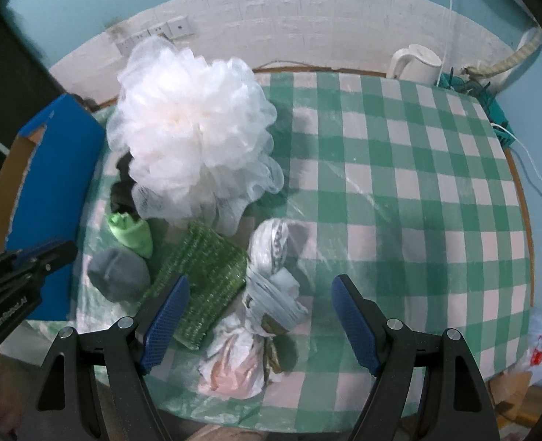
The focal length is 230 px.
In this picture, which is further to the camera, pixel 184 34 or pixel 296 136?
pixel 184 34

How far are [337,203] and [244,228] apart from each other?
0.306ft

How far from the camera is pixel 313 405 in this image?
139mm

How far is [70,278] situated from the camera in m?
0.21

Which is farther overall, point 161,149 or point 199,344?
point 199,344

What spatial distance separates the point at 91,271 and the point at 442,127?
435 millimetres

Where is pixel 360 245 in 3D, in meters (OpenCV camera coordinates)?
(0.084, 0.023, 0.202)

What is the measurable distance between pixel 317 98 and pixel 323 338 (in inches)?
10.27

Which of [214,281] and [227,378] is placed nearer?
[227,378]

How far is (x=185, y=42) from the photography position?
599 millimetres

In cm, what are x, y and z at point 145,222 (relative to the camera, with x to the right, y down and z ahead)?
(-12.1, 0.2, 19.6)

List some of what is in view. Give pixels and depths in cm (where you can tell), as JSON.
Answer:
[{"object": "white kettle", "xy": [414, 63], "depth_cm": 45.9}, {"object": "green rolled sock", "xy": [131, 231], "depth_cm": 18.4}, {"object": "big white mesh bath pouf", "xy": [192, 142]}, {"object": "green checked cloth", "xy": [397, 201], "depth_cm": 21.2}, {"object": "blue cardboard box", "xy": [56, 153]}, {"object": "green sparkly cloth", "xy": [203, 279], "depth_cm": 18.7}]

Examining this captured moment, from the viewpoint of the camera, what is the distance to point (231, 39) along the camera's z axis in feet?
1.99

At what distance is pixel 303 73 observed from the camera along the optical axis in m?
0.25

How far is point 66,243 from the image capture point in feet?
0.41

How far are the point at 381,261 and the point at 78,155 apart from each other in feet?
1.32

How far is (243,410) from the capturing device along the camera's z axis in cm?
14.1

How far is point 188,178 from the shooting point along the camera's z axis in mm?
139
